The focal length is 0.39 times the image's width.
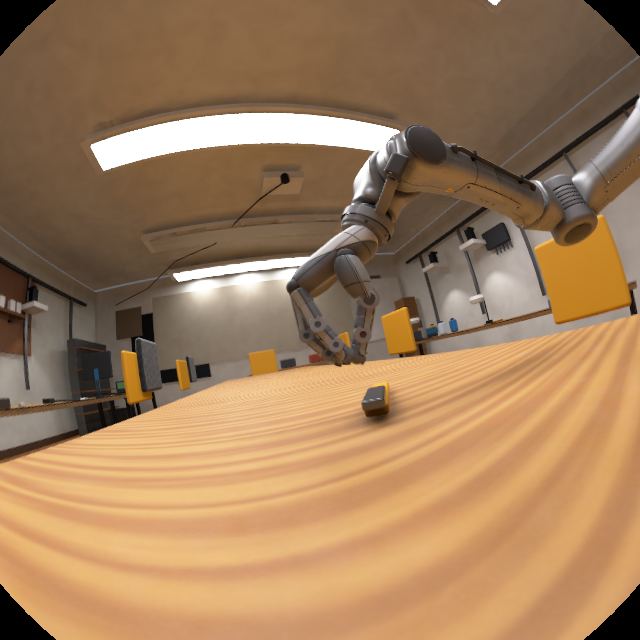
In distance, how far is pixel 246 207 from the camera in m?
3.781

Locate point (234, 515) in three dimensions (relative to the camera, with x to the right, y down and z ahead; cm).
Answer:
(-5.7, 13.0, 12.4)

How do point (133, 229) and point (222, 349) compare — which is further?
point (222, 349)

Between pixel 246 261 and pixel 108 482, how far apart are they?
5557mm

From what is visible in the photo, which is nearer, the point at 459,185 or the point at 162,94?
the point at 459,185

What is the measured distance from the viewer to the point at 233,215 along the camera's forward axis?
3.905 meters

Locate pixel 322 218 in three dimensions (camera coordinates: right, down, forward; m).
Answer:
(0.045, -1.811, 4.211)

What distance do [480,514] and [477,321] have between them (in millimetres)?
5445

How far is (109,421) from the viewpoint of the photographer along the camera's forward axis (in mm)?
3603

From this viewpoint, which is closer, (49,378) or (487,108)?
(487,108)

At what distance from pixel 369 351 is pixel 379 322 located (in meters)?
0.794

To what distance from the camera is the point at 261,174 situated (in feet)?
10.107

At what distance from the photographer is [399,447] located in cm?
19.8

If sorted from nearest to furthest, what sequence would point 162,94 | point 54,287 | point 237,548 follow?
point 237,548 → point 162,94 → point 54,287

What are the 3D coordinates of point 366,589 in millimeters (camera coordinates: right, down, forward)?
(18, 105, 55)

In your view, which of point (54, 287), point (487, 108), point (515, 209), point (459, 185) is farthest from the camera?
point (54, 287)

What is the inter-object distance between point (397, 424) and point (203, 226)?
13.858 ft

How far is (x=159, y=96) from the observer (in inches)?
53.75

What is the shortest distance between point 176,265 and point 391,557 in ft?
20.297

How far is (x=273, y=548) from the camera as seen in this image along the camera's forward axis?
0.293 feet

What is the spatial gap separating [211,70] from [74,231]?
3465mm

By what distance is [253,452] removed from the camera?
0.255 m

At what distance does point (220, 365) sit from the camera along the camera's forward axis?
5209mm
